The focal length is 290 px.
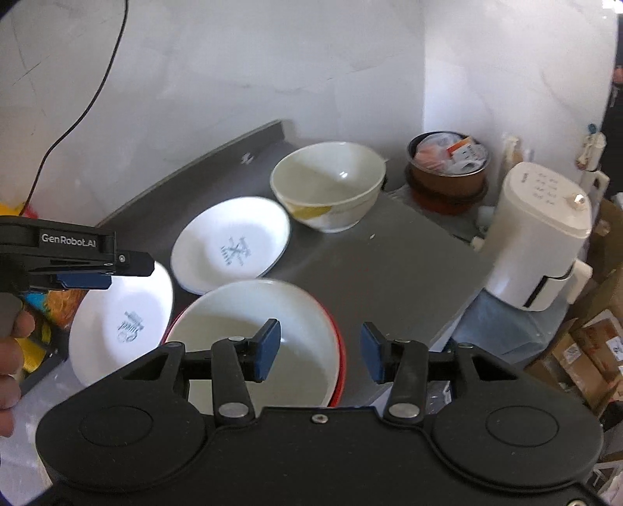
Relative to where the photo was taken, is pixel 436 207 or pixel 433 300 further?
pixel 436 207

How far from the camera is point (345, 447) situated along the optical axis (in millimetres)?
46

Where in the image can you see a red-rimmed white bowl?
(303, 350)

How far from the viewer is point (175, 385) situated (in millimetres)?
63

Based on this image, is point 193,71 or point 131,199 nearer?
point 193,71

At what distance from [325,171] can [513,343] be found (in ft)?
1.763

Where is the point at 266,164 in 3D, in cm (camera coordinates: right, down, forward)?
(-10.7, -18.5, 54.1)

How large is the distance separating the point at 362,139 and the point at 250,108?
0.366 m

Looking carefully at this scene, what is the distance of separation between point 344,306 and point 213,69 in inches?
18.64

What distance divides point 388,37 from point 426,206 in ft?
1.614

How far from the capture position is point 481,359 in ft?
0.248

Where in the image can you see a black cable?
(84,113)

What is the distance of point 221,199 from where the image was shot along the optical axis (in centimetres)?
49.0

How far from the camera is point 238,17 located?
14.85 inches

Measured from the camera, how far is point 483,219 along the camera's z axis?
649mm

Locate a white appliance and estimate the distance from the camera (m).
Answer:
(541, 238), 0.383 m

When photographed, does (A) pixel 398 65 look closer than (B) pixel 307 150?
No

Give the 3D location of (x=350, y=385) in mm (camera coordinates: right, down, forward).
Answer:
(29, 125, 261)

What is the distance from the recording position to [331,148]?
41.4 centimetres

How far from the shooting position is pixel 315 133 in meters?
0.662
